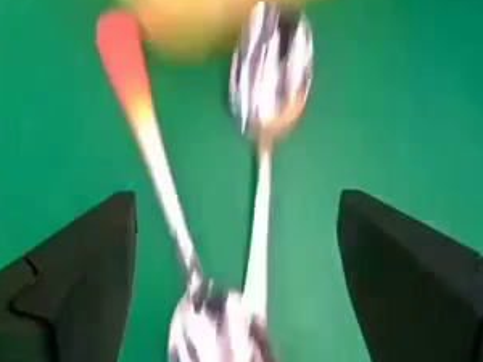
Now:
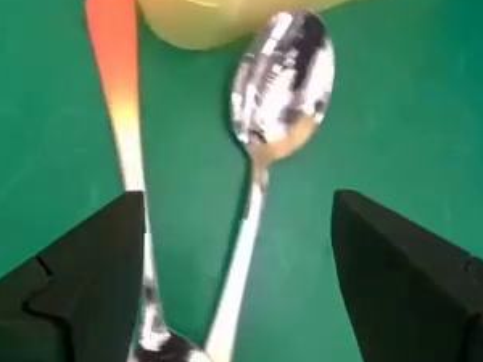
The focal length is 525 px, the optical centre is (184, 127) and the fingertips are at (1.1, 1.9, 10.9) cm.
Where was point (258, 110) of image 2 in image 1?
[253, 93]
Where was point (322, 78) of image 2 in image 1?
[303, 58]
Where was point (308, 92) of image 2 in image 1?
[292, 72]
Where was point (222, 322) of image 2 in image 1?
[254, 266]
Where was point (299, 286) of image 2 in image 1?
[317, 232]
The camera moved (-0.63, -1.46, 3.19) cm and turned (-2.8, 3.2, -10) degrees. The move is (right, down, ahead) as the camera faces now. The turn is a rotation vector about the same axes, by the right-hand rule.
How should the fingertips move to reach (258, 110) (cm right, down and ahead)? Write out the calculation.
In image 1: (253, 93)
Lens distortion: small
Corrected for the turn = (253, 93) rotated by (2.8, -3.2, 10) degrees = (231, 77)
Parallax in y = 77 − 110 = -33 px
Pixels from centre = 77 − 127 = -50 px
Depth = (focal length × move down − pixels from centre × move ahead) / parallax = (525 × (-1.46) − (-50) × 3.19) / (-33) = (-766.5 − (-159.5)) / (-33) = -607 / (-33) = 18.4 cm
Right of the camera = (x − centre x) × depth / focal length = (258 − 184) × 18.4 / 525 = 2.6 cm
Down from the camera = (y − centre y) × depth / focal length = (110 − 127) × 18.4 / 525 = -0.6 cm
Offset = (right, down, depth) − fingertips = (2.6, -0.6, 18.4) − (1.1, 1.9, 10.9) = (1.5, -2.5, 7.5) cm
Between the fingers? no
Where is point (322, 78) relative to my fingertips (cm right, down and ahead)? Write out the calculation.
In image 1: (303, 58)
Lens distortion: small
Corrected for the turn = (303, 58) rotated by (2.8, -3.2, 10) degrees = (286, 52)
Parallax in x = 286 − 322 = -36 px
Pixels from centre = 286 − 184 = 102 px
Depth = (focal length × move right − pixels from centre × move ahead) / parallax = (525 × (-0.63) − 102 × 3.19) / (-36) = (-330.75 − 325.38) / (-36) = -656.13 / (-36) = 18.2 cm
Right of the camera = (x − centre x) × depth / focal length = (322 − 184) × 18.2 / 525 = 4.8 cm
Down from the camera = (y − centre y) × depth / focal length = (78 − 127) × 18.2 / 525 = -1.7 cm
Offset = (right, down, depth) − fingertips = (4.8, -1.7, 18.2) − (1.1, 1.9, 10.9) = (3.7, -3.6, 7.3) cm
Between the fingers? no
